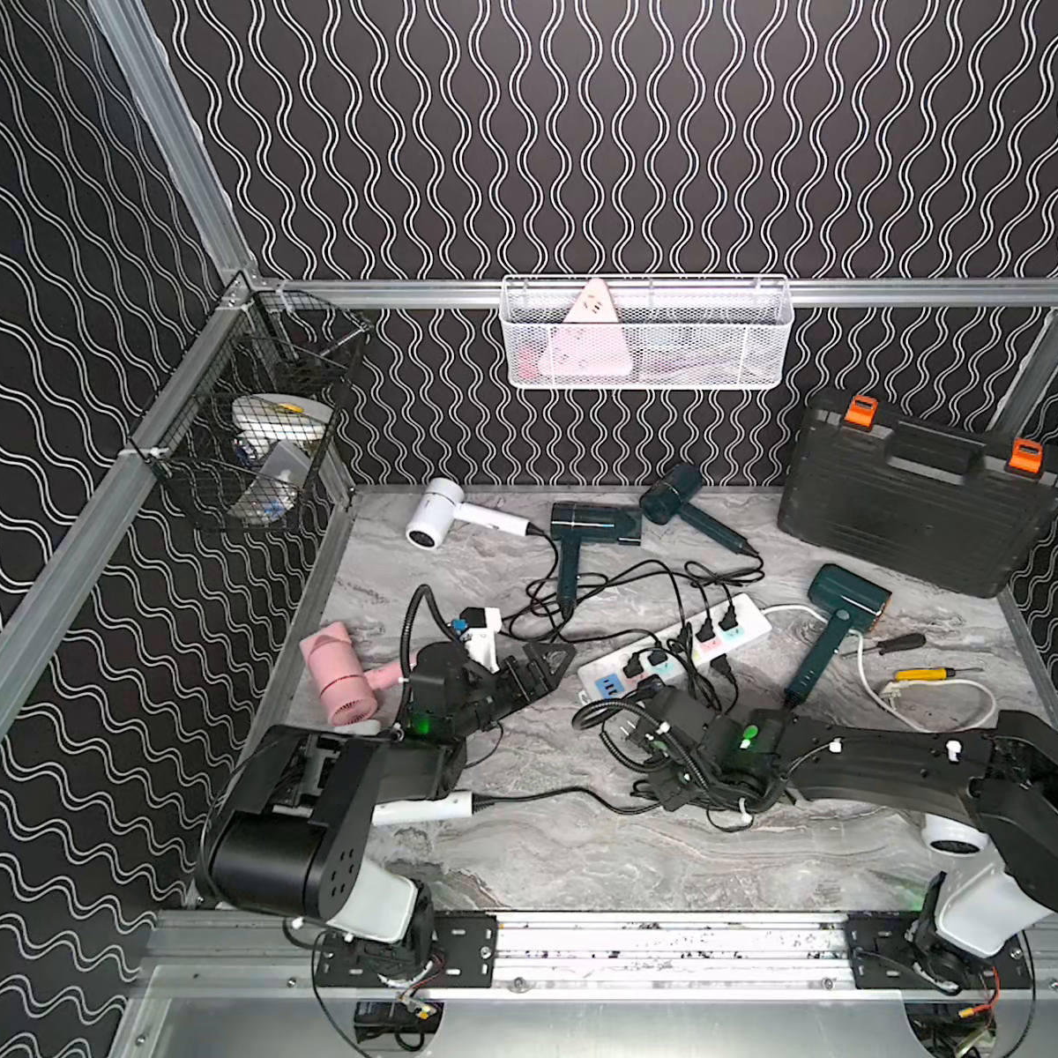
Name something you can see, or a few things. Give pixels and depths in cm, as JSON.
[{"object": "green dryer", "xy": [573, 523], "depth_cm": 110.9}, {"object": "black plastic tool case", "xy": [964, 511], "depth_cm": 94.7}, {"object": "black handled screwdriver", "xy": [913, 639], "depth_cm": 102.1}]
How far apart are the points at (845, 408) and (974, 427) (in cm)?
36.9
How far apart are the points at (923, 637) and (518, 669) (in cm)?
63.0
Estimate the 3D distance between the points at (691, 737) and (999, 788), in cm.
27.2
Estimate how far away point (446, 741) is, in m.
0.742
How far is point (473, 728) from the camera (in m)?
0.785
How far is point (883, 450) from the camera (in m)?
0.939
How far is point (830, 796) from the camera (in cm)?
56.1
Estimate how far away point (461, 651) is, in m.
0.749
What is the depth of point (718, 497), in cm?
122.8
